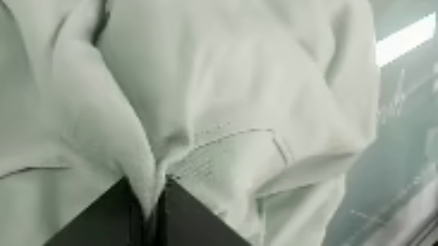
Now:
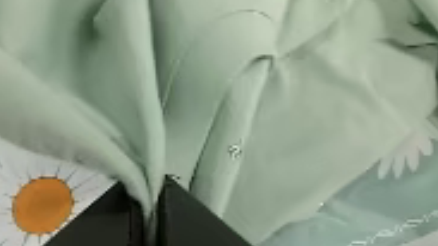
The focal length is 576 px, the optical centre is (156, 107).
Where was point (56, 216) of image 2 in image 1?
out of view
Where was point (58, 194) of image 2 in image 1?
out of view
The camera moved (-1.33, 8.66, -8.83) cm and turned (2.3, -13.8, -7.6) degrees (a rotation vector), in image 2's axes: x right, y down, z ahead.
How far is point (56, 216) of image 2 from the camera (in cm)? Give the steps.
Match in image 1: out of view, so can't triangulate
Estimated depth ≈ 35.8 cm
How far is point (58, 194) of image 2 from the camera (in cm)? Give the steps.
Match in image 1: out of view, so can't triangulate
Estimated depth ≈ 35.6 cm
